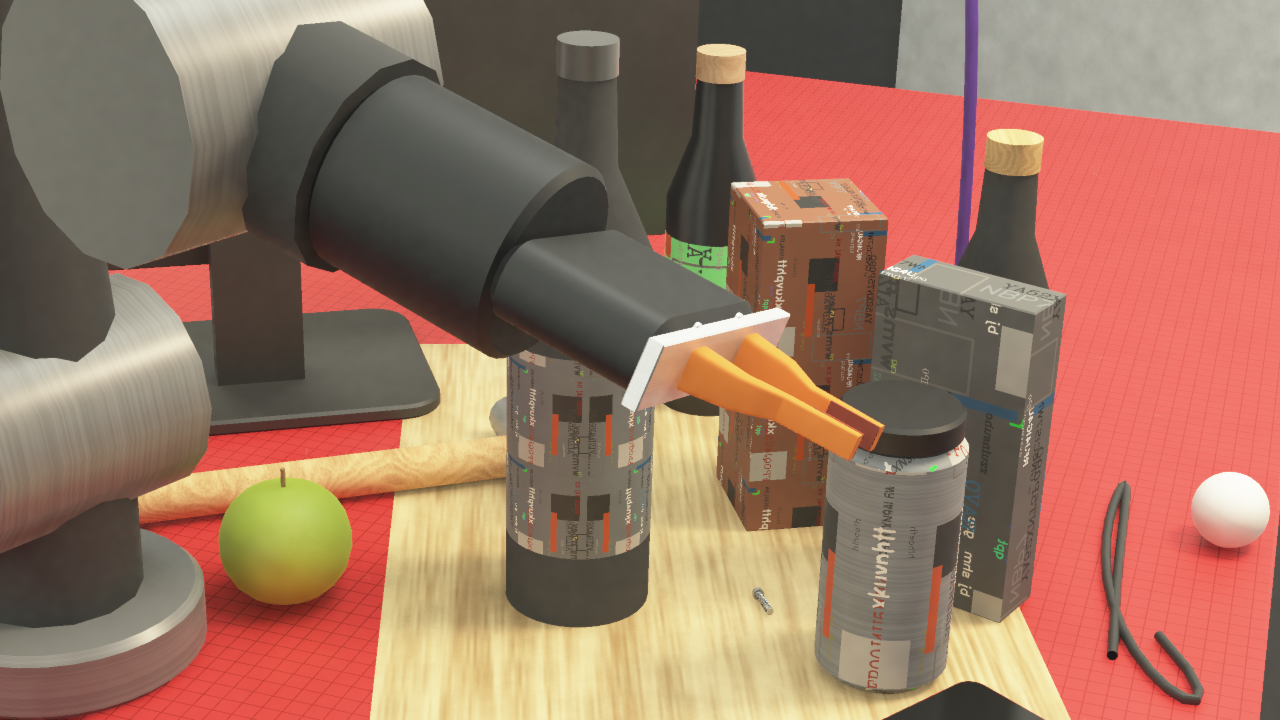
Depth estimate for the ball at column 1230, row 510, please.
Approximately 113.2 centimetres.
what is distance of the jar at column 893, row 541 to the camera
I'd estimate 96.3 centimetres.
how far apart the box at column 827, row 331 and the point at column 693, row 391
They're about 47.5 centimetres apart.
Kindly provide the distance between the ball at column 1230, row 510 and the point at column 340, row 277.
Best guess: 68.1 centimetres.
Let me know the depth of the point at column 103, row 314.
It's 94.6 centimetres away.
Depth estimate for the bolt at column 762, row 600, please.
I'd estimate 107.4 centimetres.
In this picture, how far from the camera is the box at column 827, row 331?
Close to 111.5 centimetres.
